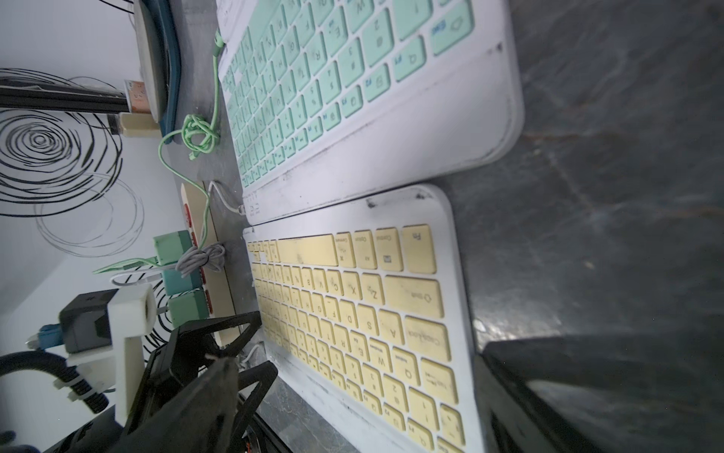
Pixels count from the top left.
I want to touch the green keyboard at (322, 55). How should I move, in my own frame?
left 0.017 m / up 0.102 m / forward 0.086 m
